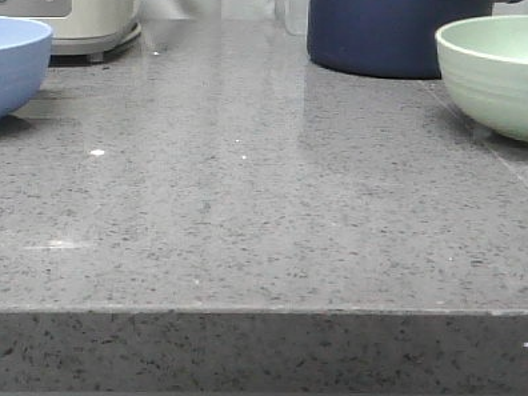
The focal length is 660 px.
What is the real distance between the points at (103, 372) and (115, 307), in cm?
3.0
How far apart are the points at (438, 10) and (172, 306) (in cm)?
38.6
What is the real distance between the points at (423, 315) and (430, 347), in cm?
1.5
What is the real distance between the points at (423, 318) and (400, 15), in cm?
34.5
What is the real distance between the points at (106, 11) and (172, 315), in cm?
40.4
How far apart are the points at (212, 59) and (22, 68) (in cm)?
51.6
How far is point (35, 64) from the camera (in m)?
0.41
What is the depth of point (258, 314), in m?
0.24
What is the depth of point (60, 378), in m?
0.26
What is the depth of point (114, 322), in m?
0.24
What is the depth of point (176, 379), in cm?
25.5
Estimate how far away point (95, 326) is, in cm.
24.5
